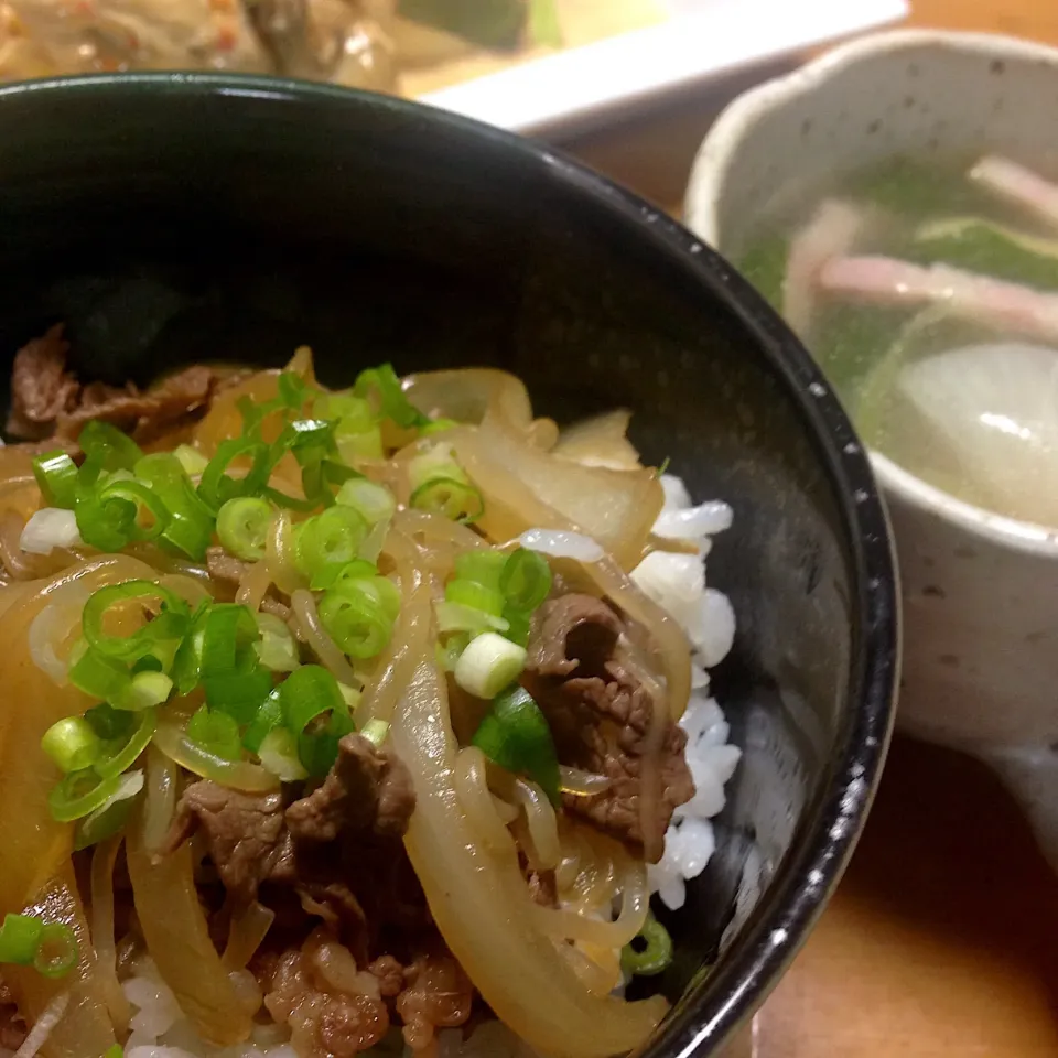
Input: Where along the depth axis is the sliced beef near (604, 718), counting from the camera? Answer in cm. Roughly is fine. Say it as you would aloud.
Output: Twenty-two centimetres
